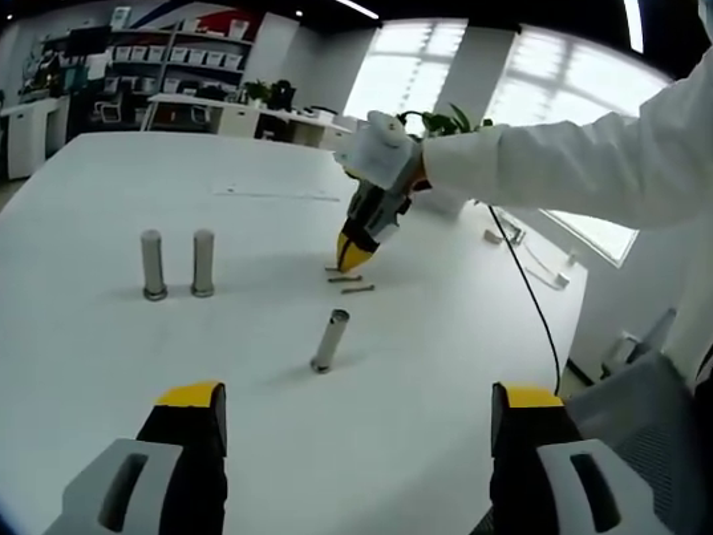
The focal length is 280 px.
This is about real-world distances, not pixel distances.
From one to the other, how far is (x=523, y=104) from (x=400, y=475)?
2.967 m

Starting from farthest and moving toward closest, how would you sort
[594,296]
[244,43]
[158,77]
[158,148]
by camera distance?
[244,43]
[158,77]
[594,296]
[158,148]

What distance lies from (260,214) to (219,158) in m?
0.338

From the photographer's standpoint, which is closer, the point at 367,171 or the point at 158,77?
the point at 367,171

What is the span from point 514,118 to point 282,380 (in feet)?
9.504

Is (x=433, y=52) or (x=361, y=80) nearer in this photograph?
(x=433, y=52)

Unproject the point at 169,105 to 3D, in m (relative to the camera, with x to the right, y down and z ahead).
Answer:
(-3.276, -2.817, 3.479)

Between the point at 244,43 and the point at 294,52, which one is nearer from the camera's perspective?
the point at 244,43

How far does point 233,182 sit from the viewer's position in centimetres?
52.2

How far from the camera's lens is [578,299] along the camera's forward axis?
72.9 cm

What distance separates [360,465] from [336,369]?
0.091 m

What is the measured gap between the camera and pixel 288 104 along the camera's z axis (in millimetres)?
3320

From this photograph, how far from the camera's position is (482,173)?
0.893 ft

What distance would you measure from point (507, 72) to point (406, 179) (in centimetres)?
296.9

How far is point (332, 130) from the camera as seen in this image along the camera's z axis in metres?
3.066

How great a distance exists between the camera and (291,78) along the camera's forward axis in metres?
4.639

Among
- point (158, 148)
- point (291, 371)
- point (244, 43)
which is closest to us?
point (291, 371)

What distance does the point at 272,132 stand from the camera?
3.761m

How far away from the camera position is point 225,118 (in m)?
2.367

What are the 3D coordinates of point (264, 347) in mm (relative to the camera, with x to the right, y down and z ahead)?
(-80, 70, 231)

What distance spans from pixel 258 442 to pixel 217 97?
13.100 ft

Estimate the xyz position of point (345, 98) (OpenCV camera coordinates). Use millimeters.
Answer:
(-169, -2763, 4010)

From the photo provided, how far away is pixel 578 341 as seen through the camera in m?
1.734
